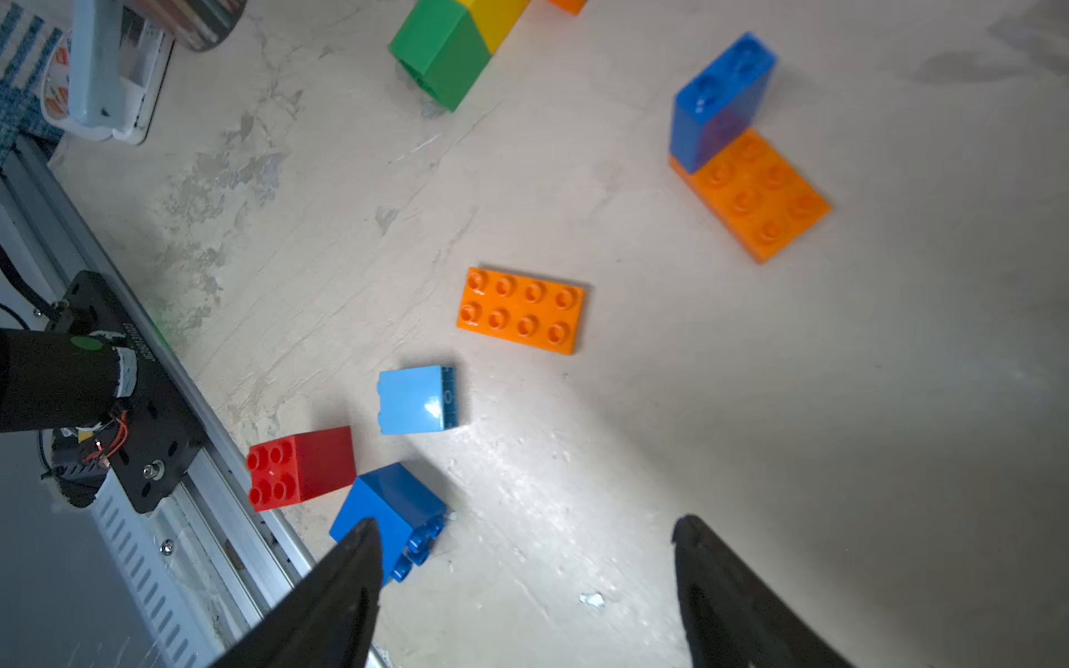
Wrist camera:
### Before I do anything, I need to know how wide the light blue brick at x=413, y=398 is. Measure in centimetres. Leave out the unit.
4.1

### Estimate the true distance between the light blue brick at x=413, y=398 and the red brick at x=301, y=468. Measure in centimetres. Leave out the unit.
6.4

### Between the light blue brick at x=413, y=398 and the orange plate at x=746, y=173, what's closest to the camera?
orange plate

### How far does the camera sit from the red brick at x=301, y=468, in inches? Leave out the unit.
7.5

